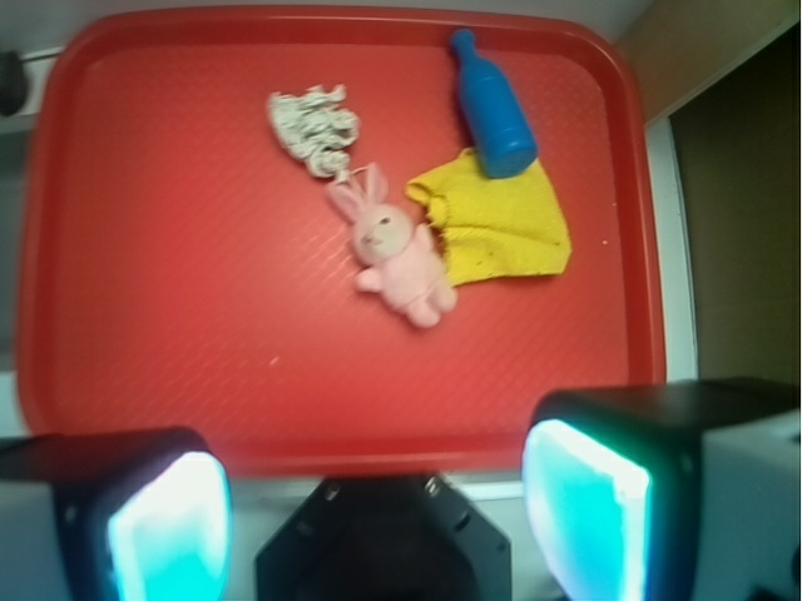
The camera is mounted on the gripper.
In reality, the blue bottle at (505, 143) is 32 mm wide.
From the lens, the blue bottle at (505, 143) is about 239 mm away.
